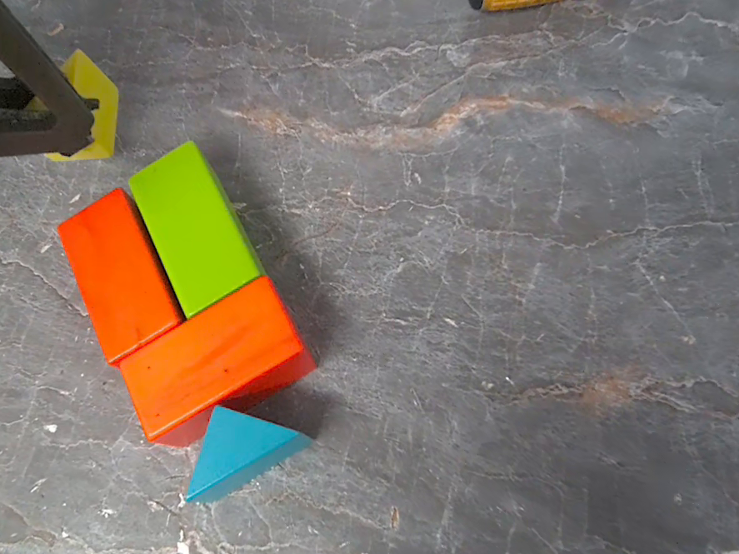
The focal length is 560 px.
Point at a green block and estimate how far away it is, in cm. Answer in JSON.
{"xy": [196, 230], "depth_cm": 20.4}
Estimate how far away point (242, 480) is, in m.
0.20
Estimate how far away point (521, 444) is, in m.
0.19
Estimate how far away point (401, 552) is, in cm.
18.9
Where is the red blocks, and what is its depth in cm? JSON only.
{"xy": [121, 272], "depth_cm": 20.5}
